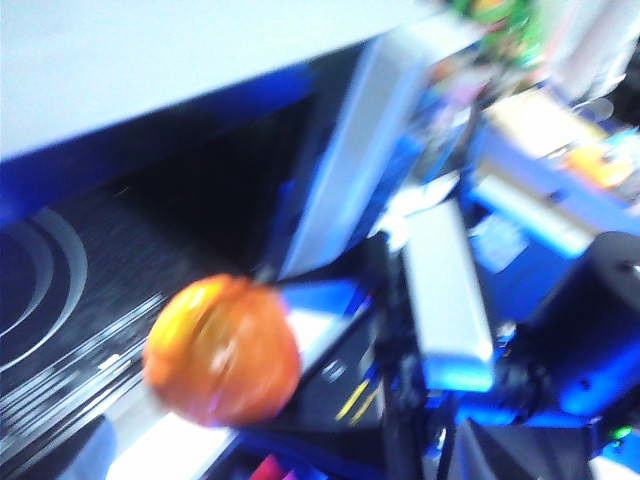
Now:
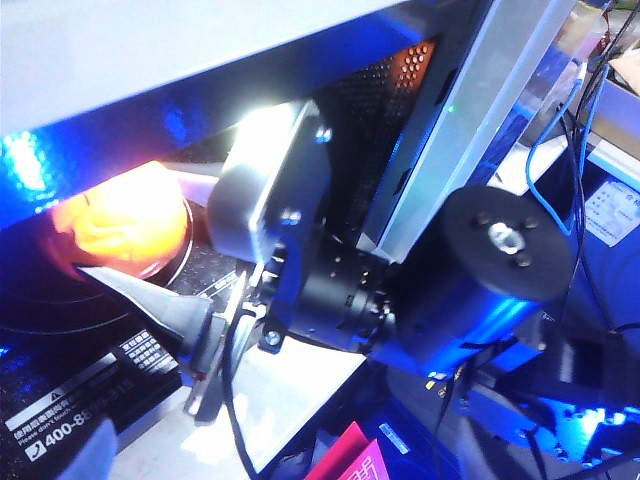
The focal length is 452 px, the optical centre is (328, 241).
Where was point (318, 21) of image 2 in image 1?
[182, 91]
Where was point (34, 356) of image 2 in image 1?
out of view
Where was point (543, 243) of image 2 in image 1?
moved
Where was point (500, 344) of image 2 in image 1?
moved
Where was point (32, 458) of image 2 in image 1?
out of view
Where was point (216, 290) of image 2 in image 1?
[107, 337]
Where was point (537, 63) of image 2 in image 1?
[406, 119]
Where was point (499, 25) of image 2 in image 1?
[371, 85]
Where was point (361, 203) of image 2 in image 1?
[259, 243]
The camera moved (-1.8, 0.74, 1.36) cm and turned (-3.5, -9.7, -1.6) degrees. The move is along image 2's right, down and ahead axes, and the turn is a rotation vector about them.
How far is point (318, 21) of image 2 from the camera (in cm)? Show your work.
Same point in image 1: (182, 91)
Lens distortion: small
With the camera's turn undone = (182, 91) rotated by (3.5, 9.7, 1.6) degrees = (265, 63)
Disparity in x = 265 - 318 = -53 px
Pixels from centre = 265 - 328 = -63 px
Depth = (focal length * move right - pixels from centre * move ahead) / disparity = (452 * (-1.8) - (-63) * 1.36) / (-53) = (-813.6 - (-85.68)) / (-53) = -727.92 / (-53) = 13.7 cm
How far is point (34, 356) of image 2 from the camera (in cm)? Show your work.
Same point in image 1: out of view, so can't triangulate
Depth: about 27.1 cm
